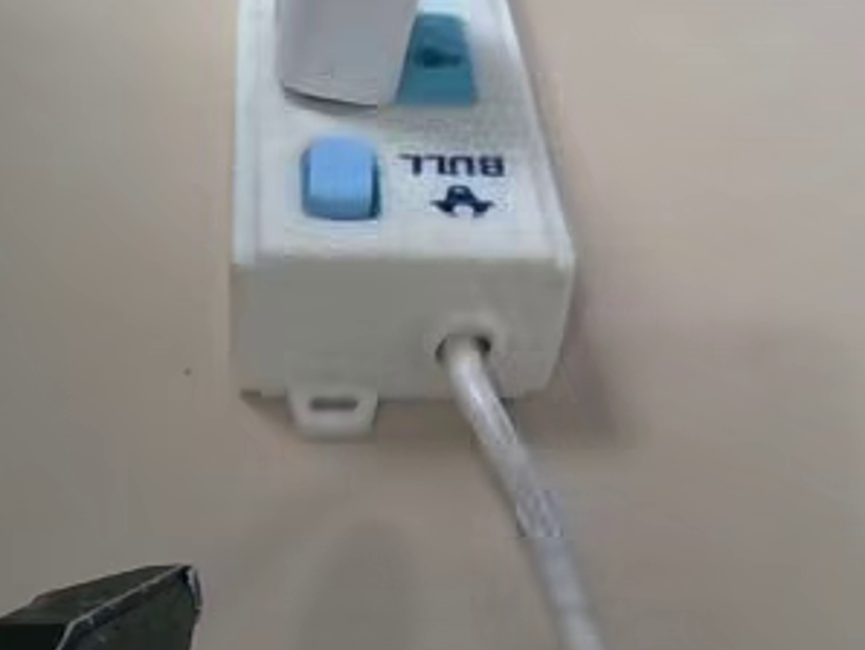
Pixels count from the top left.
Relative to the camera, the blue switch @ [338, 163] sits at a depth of 180 millimeters.
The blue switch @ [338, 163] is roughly 11 millimeters across.
